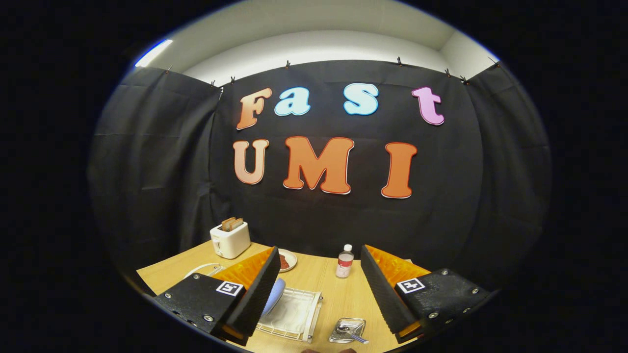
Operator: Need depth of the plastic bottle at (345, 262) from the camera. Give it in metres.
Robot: ~0.521 m
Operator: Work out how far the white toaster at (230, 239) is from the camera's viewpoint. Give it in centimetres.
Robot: ~59.3 cm
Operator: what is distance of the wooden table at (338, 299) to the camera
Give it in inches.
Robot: ~16.1 in
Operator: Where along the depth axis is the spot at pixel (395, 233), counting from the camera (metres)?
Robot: ~0.695 m
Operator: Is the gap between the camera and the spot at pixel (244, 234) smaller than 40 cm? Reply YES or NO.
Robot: NO
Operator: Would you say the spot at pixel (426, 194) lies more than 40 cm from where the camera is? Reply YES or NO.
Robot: YES
